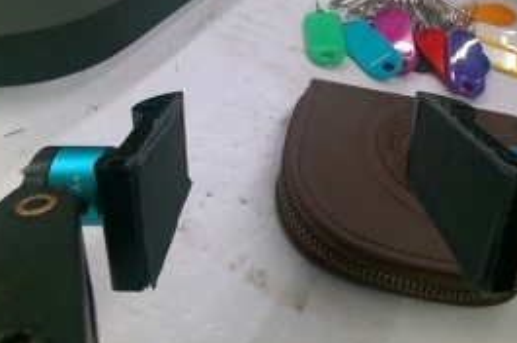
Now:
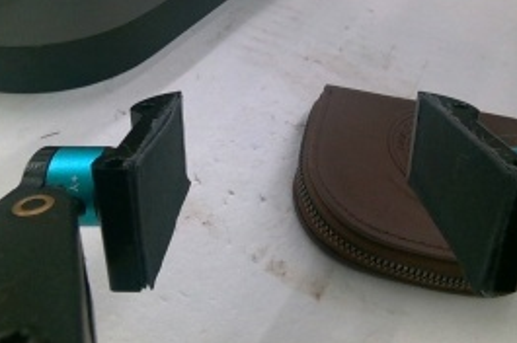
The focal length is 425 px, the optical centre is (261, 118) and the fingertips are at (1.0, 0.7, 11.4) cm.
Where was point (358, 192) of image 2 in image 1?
[344, 196]
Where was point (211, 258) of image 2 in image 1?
[187, 267]
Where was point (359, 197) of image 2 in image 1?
[345, 203]
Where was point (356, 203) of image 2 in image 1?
[341, 209]
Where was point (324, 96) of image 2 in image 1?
[311, 91]
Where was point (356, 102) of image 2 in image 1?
[343, 97]
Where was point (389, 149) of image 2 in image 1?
[377, 148]
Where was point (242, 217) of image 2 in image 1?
[221, 221]
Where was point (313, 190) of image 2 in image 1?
[295, 193]
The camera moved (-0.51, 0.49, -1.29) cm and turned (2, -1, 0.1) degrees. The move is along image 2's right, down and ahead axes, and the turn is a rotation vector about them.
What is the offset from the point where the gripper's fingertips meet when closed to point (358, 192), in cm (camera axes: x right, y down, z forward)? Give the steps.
In image 1: (344, 196)
Lens distortion: small
With the camera's turn undone = (344, 196) rotated by (-2, 1, -0.1) degrees = (352, 212)
Shift in y = 212 - 192 = 20 px
Pixels from centre = 212 - 118 = 94 px
Depth = (focal length · move down - pixels from centre · move ahead) / shift = (425 · 0.49 - 94 · (-1.29)) / 20 = (208.25 - (-121.26)) / 20 = 329.51 / 20 = 16.5 cm
Right of the camera = (x - centre x) · depth / focal length = (358 - 261) · 16.5 / 425 = 3.8 cm
Down from the camera = (y - centre y) · depth / focal length = (192 - 118) · 16.5 / 425 = 2.9 cm
From the fingertips = (right, down, depth) - fingertips = (3.8, 2.9, 16.5) - (1.0, 0.7, 11.4) = (2.8, 2.2, 5.1) cm
Between the fingers? no
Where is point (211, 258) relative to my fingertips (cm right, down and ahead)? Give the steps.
In image 1: (187, 267)
Lens distortion: small
With the camera's turn undone = (187, 267) rotated by (-2, 1, -0.1) degrees = (194, 284)
Shift in y = 284 - 258 = 26 px
Pixels from centre = 284 - 118 = 166 px
Depth = (focal length · move down - pixels from centre · move ahead) / shift = (425 · 0.49 - 166 · (-1.29)) / 26 = (208.25 - (-214.14)) / 26 = 422.39 / 26 = 16.2 cm
Right of the camera = (x - centre x) · depth / focal length = (211 - 261) · 16.2 / 425 = -1.9 cm
Down from the camera = (y - centre y) · depth / focal length = (258 - 118) · 16.2 / 425 = 5.3 cm
From the fingertips = (right, down, depth) - fingertips = (-1.9, 5.3, 16.2) - (1.0, 0.7, 11.4) = (-2.9, 4.6, 4.8) cm
Between the fingers? no
